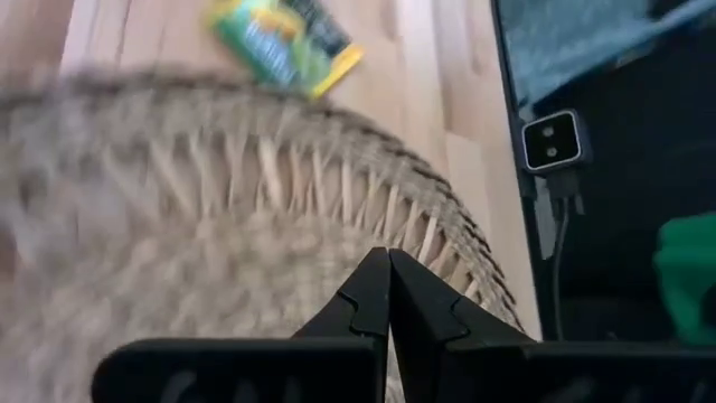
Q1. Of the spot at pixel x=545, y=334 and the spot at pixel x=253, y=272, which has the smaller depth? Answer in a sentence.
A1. Pretty sure it's the spot at pixel x=253, y=272.

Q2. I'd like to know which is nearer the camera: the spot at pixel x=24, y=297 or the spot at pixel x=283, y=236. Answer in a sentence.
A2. It looks like the spot at pixel x=24, y=297 is nearer.

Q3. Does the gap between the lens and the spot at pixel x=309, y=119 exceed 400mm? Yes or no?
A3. No

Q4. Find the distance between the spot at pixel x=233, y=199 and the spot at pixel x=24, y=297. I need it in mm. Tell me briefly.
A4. Just about 74mm.

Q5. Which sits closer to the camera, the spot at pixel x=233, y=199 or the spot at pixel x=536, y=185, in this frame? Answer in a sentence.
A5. It's the spot at pixel x=233, y=199.

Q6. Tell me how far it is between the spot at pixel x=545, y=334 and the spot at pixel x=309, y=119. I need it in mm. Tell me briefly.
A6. Estimated: 247mm.

